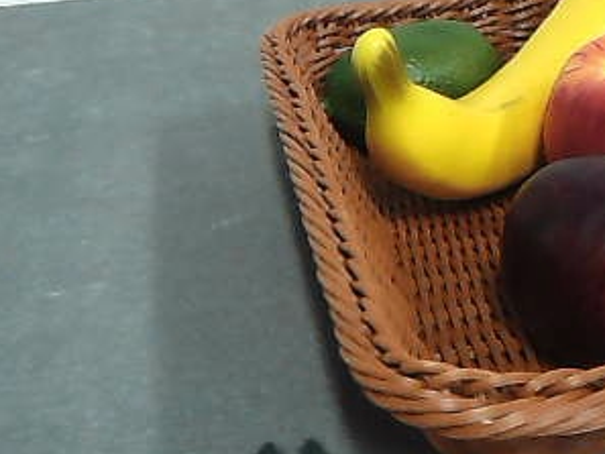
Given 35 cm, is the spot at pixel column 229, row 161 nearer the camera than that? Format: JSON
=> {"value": false}
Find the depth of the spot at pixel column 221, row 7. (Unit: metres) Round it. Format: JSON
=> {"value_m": 0.66}
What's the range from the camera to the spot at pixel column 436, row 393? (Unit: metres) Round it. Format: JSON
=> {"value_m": 0.21}
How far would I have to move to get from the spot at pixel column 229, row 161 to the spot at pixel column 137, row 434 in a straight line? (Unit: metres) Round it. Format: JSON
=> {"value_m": 0.19}
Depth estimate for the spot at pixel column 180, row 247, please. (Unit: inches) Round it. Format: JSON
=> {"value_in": 15}
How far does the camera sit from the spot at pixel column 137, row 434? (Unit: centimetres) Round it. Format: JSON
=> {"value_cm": 30}
